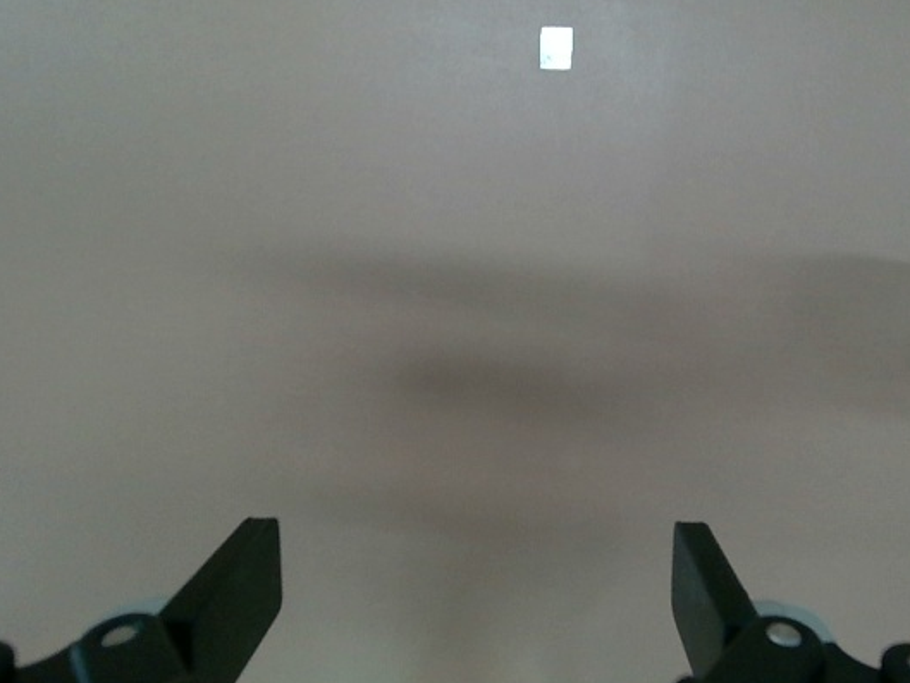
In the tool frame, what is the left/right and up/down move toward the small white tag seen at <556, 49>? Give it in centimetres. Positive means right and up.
3.7, 21.1
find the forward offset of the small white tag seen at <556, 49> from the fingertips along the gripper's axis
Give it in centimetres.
37.0
